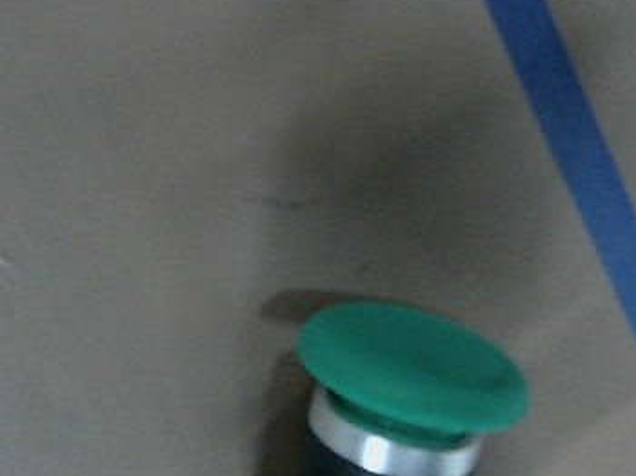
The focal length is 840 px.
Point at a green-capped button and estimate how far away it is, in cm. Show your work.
Position in the image: (406, 369)
Opposite edges: (301, 338), (526, 411)
Apparent size = √((526 - 301)² + (411 - 338)²) = 237 px
Real size ≈ 4.0 cm
Distance from the camera = focal length × real size / apparent size = 840 × 4.0 / 237 = 14.2 cm
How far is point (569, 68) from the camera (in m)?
0.152
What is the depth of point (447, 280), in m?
0.158
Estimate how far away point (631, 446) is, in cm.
17.1
